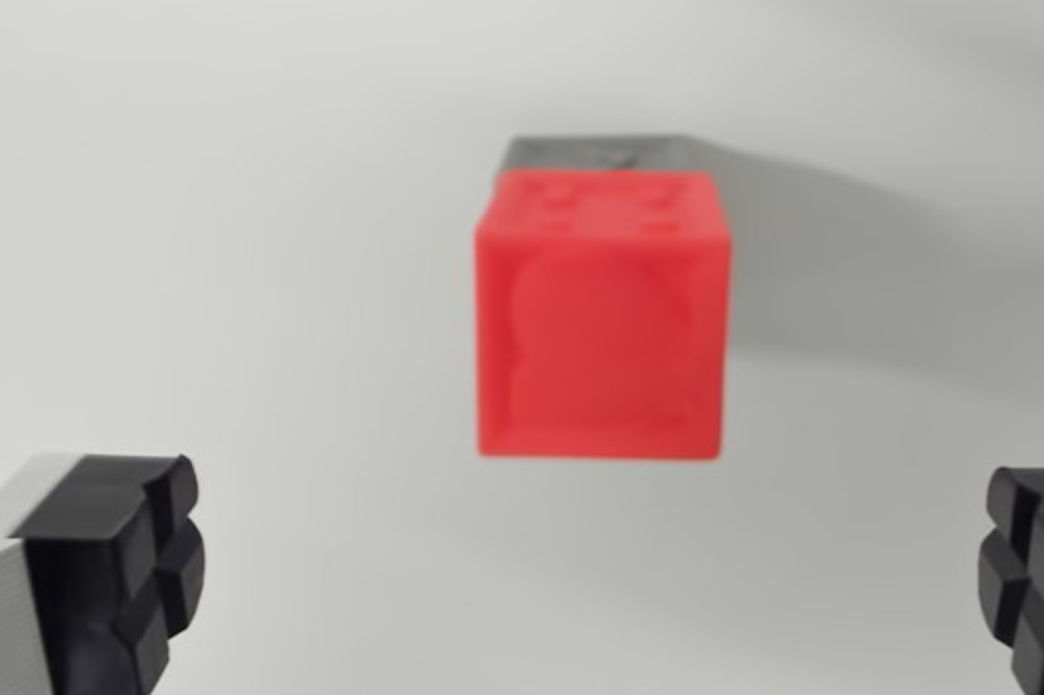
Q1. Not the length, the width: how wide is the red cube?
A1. 52 mm

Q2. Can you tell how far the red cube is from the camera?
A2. 206 mm

